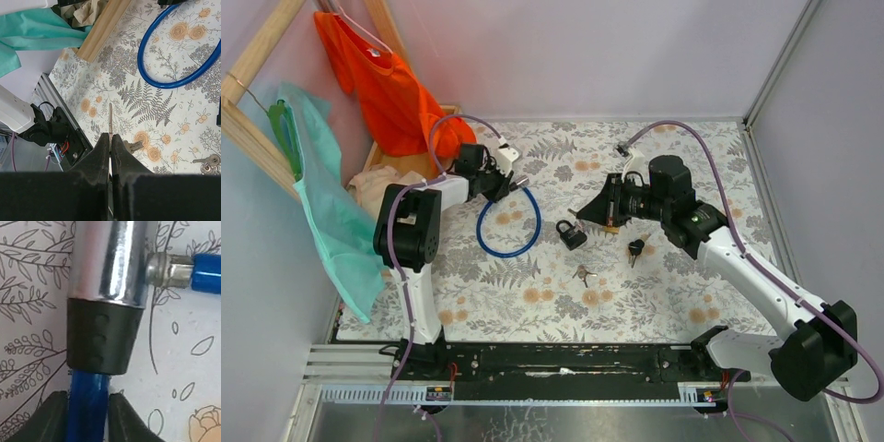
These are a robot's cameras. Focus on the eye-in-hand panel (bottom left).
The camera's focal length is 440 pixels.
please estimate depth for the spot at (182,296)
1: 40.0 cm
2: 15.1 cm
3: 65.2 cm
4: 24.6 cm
2
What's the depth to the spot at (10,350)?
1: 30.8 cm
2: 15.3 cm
2
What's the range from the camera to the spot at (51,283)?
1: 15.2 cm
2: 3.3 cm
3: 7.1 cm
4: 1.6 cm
1
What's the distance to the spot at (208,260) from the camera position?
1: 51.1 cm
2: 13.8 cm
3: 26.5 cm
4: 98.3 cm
2
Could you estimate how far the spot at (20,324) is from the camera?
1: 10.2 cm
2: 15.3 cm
2
